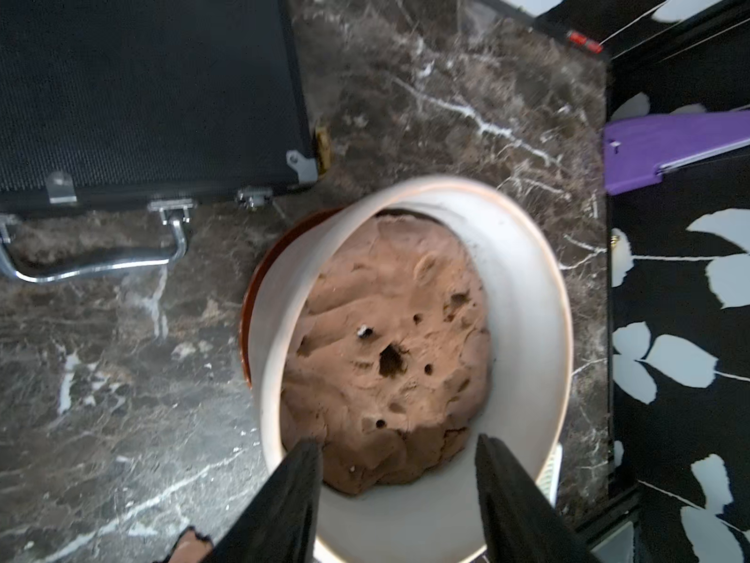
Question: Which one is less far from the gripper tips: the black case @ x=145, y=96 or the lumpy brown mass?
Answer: the lumpy brown mass

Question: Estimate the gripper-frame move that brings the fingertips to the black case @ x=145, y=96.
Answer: 158 mm to the left, 91 mm up, 161 mm forward

